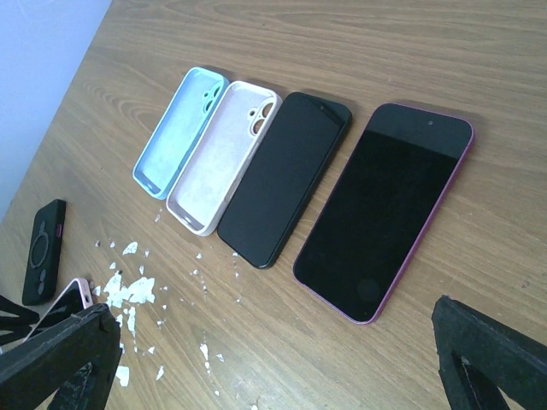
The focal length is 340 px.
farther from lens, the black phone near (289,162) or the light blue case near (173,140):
light blue case
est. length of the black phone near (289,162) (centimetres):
14.6
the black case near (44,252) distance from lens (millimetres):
477
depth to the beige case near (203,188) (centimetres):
33.3
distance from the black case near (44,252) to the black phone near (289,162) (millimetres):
410
